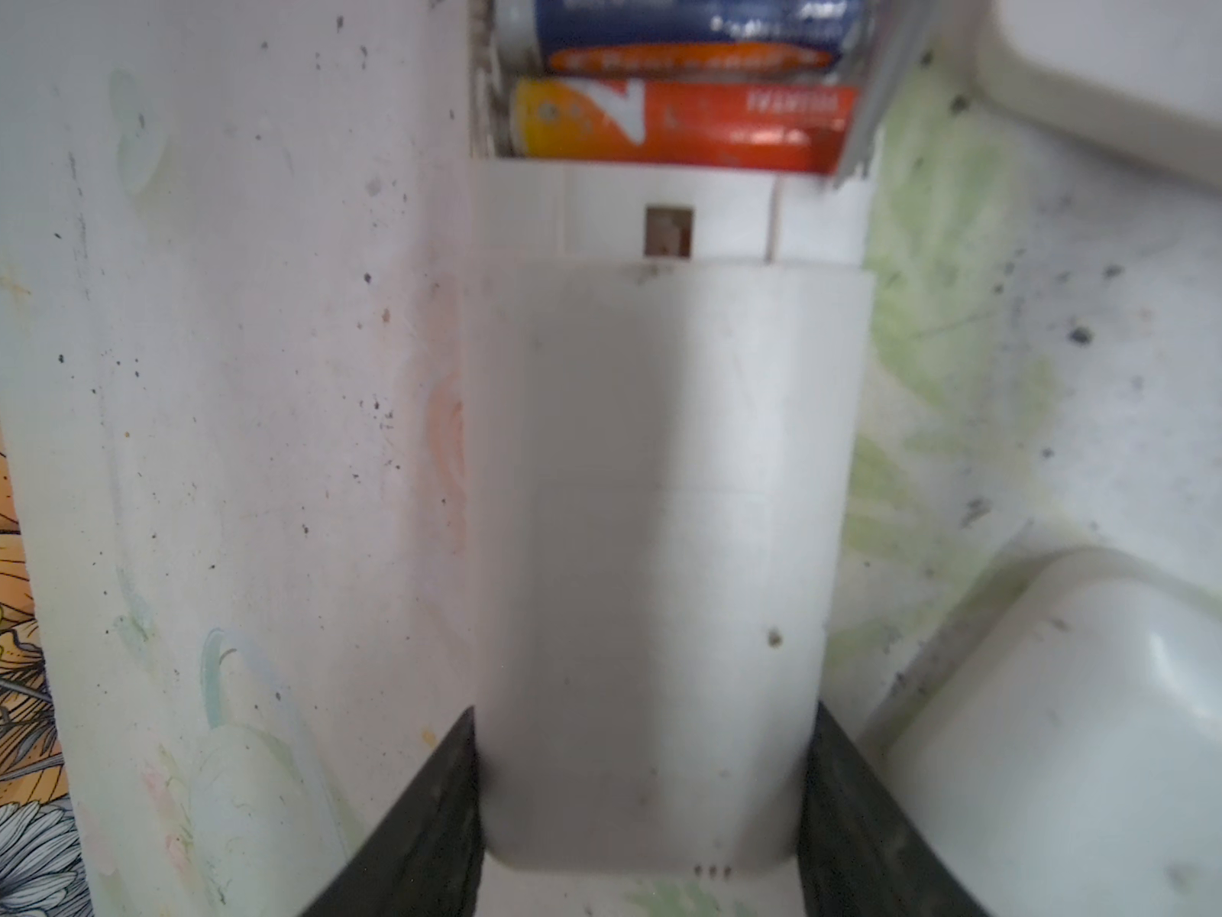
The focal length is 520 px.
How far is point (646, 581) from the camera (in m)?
0.071
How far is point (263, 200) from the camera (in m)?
0.139
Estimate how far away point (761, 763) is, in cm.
7.7
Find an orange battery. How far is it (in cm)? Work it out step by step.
Location: (775, 128)
Opposite edges: (510, 118), (845, 130)
Size in the image = √((845 - 510)² + (130 - 118)²) = 335 px
Physical size ≈ 3.9 cm
Distance = focal length × physical size / size in the image = 520 × 3.9 / 335 = 6.1 cm
